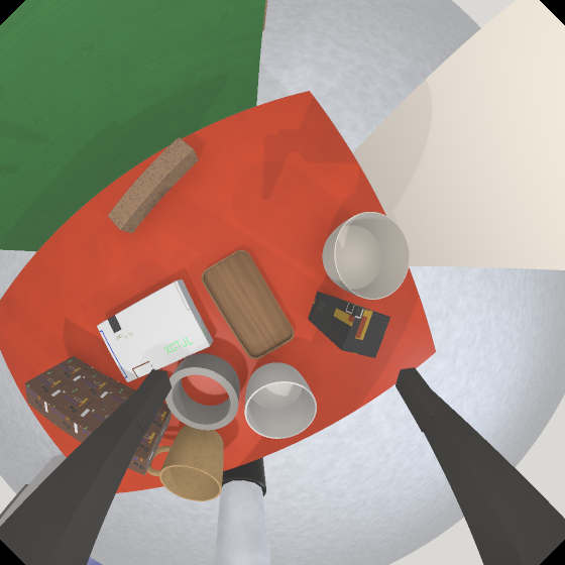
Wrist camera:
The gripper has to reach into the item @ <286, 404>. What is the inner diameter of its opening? 83mm
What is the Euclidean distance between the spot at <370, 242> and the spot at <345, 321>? 159mm
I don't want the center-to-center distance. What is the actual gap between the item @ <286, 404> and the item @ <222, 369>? 8mm
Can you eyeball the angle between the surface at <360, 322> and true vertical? 90°
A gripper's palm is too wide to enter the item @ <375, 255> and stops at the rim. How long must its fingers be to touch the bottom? 59mm
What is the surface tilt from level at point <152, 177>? 0°
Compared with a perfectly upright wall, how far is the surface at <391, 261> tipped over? 6°
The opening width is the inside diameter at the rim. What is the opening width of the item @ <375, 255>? 99mm
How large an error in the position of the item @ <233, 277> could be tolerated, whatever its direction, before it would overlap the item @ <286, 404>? 14mm
